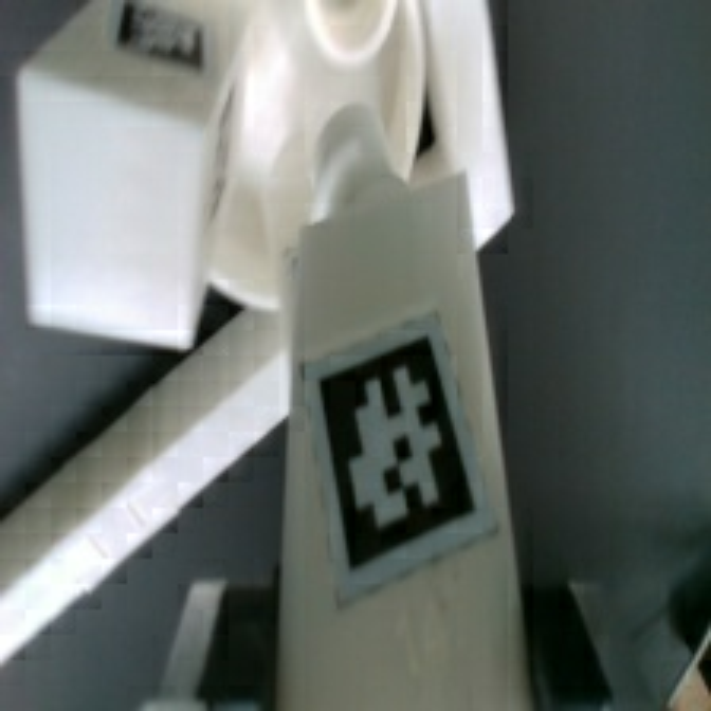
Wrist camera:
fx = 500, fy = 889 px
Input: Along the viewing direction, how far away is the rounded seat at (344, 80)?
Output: Around 8.1 in
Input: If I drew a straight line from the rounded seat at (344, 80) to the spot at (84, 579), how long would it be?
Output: Around 7.0 in
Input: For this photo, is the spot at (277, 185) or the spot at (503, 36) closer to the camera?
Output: The spot at (277, 185)
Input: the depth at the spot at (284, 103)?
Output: Around 8.0 in
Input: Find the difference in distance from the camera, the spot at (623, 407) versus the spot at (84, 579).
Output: Around 4.3 in
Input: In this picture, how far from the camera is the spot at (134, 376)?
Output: Around 9.5 in
